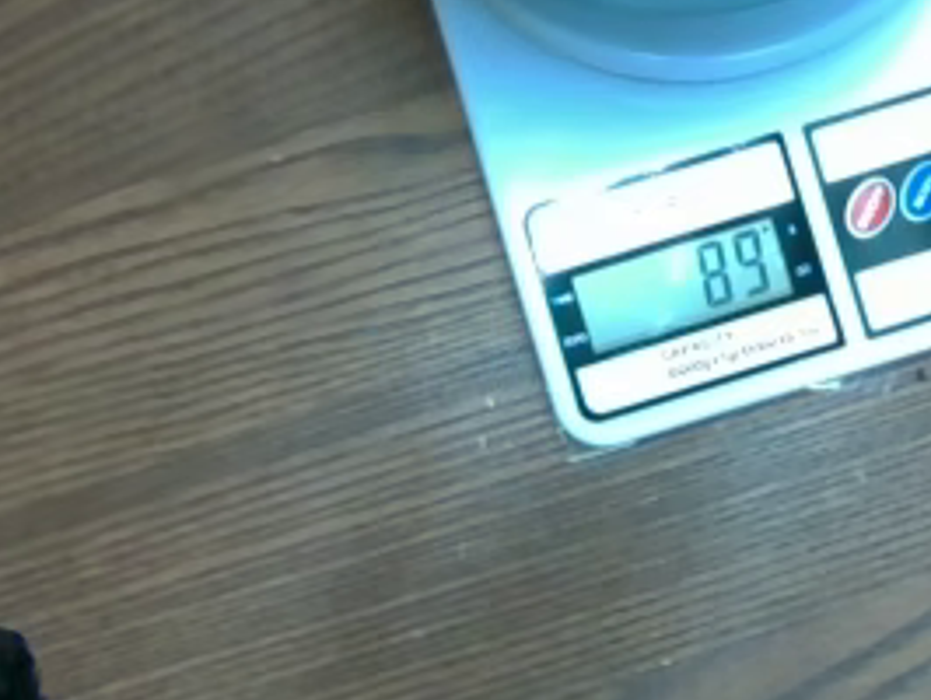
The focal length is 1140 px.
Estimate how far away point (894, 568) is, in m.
0.290
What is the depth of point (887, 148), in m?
0.284
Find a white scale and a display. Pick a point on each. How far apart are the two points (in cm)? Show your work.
White scale: pixel (792, 222), depth ≈ 28.3 cm
Display: pixel (715, 274), depth ≈ 28.3 cm
Offset in the image plane ≈ 2.3 cm
Depth offset = 28.3 - 28.3 = 0.0 cm
Total distance = √(offset in the image plane² + depth offset²) = √(2.3² + 0.0²) = 2.3 cm
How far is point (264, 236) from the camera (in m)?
0.303
